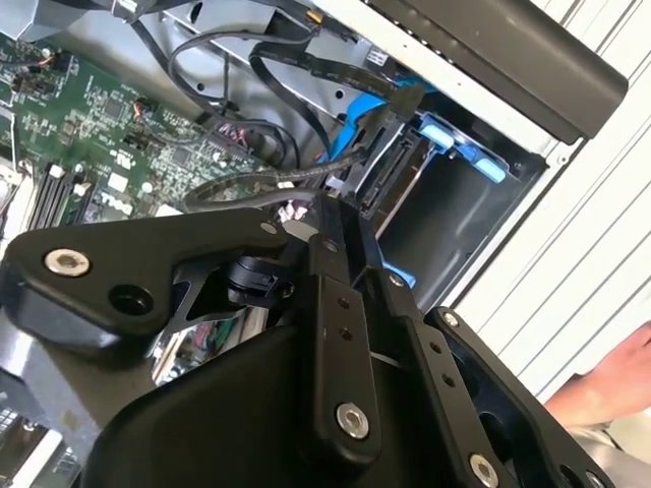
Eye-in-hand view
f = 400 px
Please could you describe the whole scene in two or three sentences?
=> A black gripper with silver bolts extends over the inside of an opened computer, where a green circuit board, dark cables and bright blue plastic parts can be seen. The computer is next to a white surface with dark parallel lines. Part of a person's hand or arm is visible at the right edge.
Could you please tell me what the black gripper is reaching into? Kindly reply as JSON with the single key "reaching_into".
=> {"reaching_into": "an open computer case"}
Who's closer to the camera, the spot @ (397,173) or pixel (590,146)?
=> spot @ (397,173)
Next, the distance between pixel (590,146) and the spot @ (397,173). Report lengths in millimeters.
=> 242
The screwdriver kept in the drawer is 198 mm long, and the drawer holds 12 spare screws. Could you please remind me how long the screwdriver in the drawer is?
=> 198 mm
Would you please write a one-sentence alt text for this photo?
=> A black robotic gripper reaches into an open computer with a green circuit board, dark cables and blue plastic parts.
